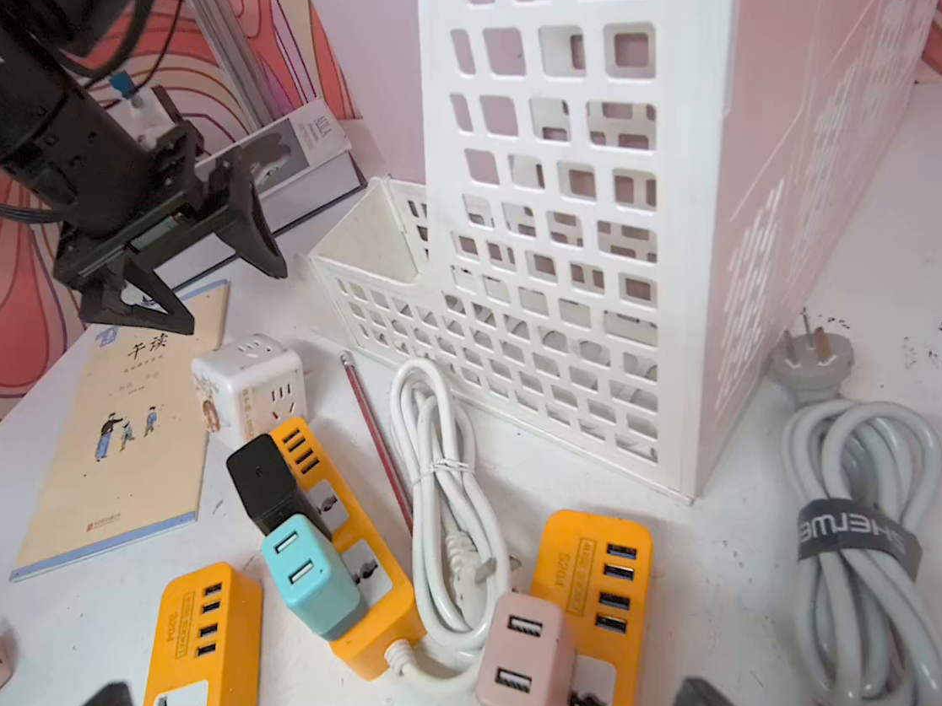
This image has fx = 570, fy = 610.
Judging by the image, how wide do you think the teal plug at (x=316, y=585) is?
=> 0.030 m wide.
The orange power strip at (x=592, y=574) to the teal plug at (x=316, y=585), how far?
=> It comes to 0.125 m.
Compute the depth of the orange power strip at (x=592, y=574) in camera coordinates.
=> It's about 0.259 m away.
